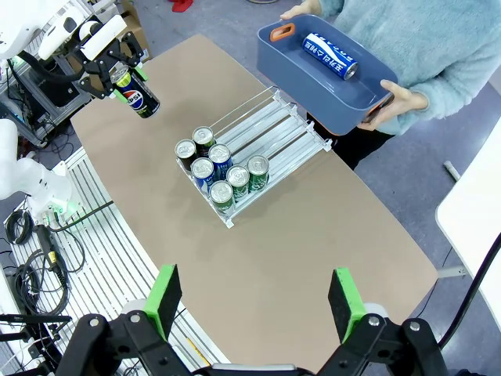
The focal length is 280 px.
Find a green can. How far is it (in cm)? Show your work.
Pixel: (221, 191)
Edge pixels: (210, 197), (232, 197)
Apparent span = 232 − 210 = 22 px
Physical span ≈ 4.8 cm
Depth = focal length × physical span ÷ apparent span = 280 × 4.8 ÷ 22 = 61.1 cm
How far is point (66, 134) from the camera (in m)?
1.798
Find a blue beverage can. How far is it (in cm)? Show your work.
Pixel: (202, 168)
Edge pixels: (193, 176), (214, 176)
Apparent span = 214 − 193 = 21 px
Physical span ≈ 4.7 cm
Depth = focal length × physical span ÷ apparent span = 280 × 4.7 ÷ 21 = 62.7 cm
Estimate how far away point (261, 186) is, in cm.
71.8
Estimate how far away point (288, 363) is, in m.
0.623
